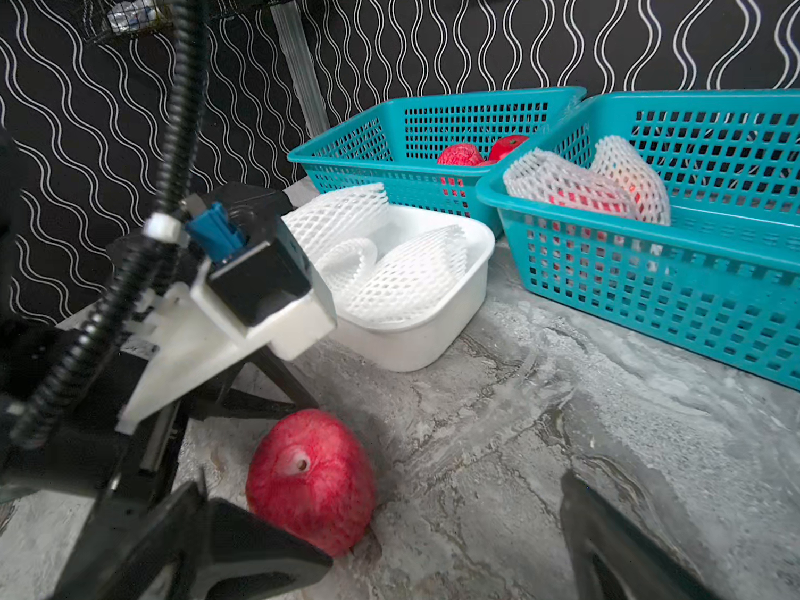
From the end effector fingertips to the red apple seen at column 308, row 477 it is 5 inches.
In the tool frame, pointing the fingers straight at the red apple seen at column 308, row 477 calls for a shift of 2 inches left and 3 inches down.
